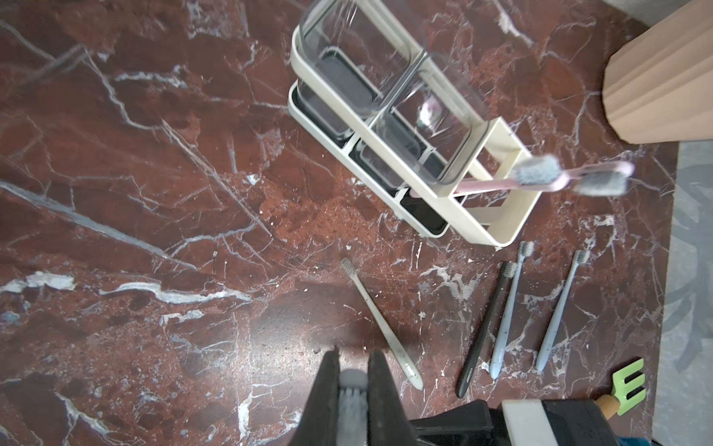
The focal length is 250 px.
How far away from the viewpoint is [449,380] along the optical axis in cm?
33.2

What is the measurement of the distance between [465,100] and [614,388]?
0.541 meters

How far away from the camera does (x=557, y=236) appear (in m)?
0.385

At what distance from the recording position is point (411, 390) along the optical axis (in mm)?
315

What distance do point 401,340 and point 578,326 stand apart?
0.316 metres

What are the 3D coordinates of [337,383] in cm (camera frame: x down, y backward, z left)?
(4.7, -7.7, 0.5)

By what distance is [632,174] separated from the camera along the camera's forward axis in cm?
43.6

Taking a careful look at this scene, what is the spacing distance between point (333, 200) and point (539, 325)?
36.1 cm

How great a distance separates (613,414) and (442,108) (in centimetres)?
53.2

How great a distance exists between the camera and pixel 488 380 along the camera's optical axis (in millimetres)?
350

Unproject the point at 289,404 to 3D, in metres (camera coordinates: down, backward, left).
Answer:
(0.186, -0.272, 0.072)

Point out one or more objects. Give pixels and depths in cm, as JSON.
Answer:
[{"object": "nearby cream-white frame toothbrush holder", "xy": [497, 228], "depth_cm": 23.1}]

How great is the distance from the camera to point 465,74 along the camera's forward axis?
0.331 m

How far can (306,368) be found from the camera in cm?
27.6

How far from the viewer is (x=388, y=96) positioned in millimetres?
194

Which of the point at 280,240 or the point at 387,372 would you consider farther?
the point at 280,240

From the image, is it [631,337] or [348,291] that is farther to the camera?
[631,337]
